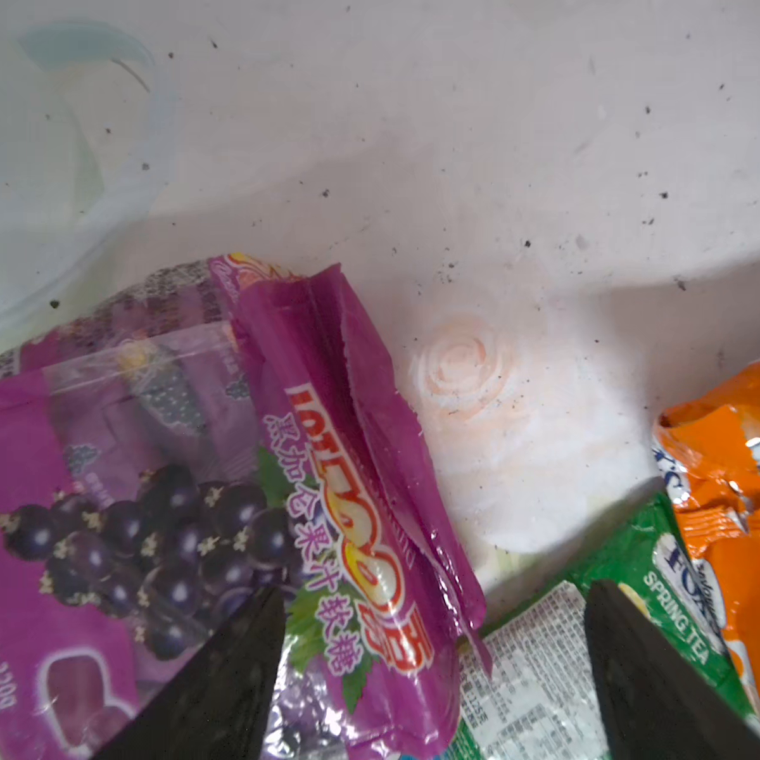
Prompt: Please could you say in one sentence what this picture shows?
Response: The picture shows colourful packets resting on a light, patterned surface in front of a dark two-fingered gripper.

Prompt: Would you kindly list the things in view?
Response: Purple packet, green packet, orange packet, gripper fingers

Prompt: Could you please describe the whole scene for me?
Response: Several shiny packets lie on a pale, speckled surface with a faint rose design. A large purple one showing dark berries is on the left, with a green one and an orange one towards the lower right. Two dark gripper fingers reach in from the bottom edge.

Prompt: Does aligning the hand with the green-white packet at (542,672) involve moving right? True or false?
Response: True.

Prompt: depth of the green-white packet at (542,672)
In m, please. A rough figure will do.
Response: Roughly 0.15 m.

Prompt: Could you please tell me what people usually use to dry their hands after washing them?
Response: A towel

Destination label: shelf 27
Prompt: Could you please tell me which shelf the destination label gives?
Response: Shelf 27

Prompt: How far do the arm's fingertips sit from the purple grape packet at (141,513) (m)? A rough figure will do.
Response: Roughly 0.09 m.

